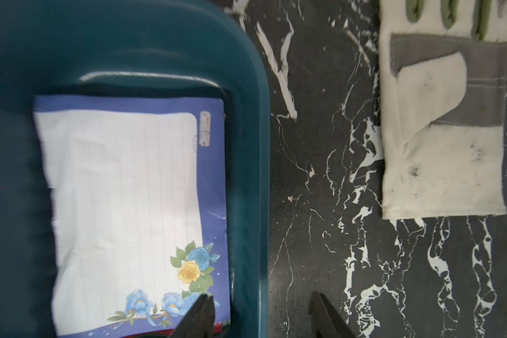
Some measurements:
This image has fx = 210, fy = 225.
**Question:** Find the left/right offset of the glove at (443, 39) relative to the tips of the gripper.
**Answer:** right: 6.5 inches

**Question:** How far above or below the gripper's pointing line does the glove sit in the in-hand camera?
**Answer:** up: 4.6 inches

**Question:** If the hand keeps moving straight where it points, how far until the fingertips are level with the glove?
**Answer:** 6.6 inches

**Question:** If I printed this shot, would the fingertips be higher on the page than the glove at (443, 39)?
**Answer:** no

